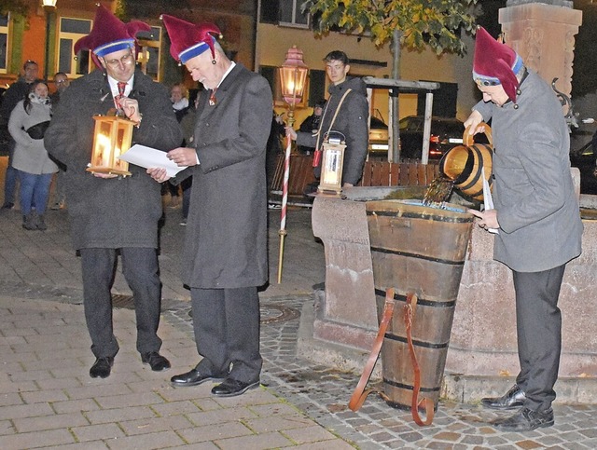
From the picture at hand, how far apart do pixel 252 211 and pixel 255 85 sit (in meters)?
0.72

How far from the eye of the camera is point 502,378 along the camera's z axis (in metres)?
5.40

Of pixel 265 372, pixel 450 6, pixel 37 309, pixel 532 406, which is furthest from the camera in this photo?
pixel 450 6

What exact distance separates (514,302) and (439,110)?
1213 inches

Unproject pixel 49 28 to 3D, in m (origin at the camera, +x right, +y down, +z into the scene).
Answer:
(-8.42, -6.67, 30.86)

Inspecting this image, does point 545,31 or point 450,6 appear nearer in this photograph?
point 545,31

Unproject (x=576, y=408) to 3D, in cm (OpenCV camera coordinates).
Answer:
(162, 107, 530)

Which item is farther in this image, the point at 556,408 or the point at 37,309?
the point at 37,309

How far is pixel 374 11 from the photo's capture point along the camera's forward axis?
13273 millimetres

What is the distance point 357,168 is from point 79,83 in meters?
3.03

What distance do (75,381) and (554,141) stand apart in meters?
3.12

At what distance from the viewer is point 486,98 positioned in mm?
4910

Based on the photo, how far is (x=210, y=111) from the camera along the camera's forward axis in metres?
5.28

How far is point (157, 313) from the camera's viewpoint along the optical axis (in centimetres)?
582

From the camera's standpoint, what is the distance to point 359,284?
6008mm

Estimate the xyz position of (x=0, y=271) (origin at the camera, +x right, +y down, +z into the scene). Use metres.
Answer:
(-2.90, 0.45, 8.85)

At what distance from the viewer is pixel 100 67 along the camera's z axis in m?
5.55

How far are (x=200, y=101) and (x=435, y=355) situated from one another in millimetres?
2046

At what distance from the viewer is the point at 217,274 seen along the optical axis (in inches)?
204

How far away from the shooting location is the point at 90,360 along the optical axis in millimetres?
5992

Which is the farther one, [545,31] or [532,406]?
[545,31]

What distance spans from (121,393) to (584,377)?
275 centimetres

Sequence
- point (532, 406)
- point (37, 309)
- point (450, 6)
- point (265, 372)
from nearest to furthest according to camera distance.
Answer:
point (532, 406)
point (265, 372)
point (37, 309)
point (450, 6)
